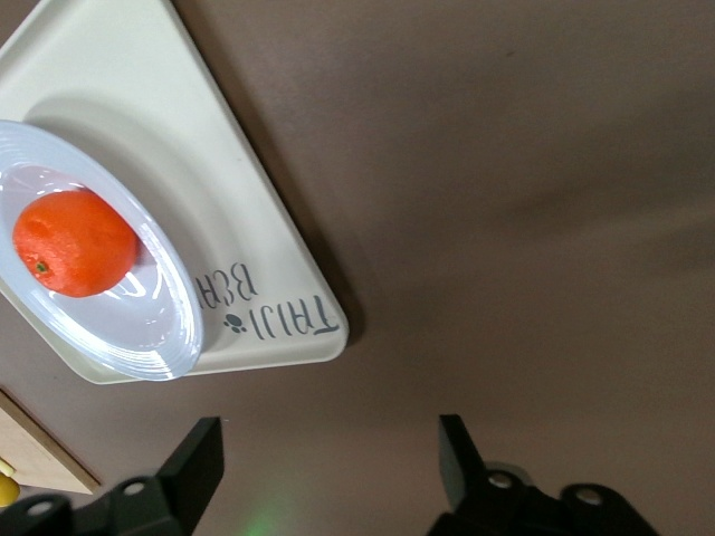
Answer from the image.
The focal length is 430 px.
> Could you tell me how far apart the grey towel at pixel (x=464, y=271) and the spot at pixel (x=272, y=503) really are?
Not in frame
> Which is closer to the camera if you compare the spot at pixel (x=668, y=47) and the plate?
The spot at pixel (x=668, y=47)
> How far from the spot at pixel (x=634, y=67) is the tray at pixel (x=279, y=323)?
25.8 cm
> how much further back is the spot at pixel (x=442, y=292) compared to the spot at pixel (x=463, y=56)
7.0 cm
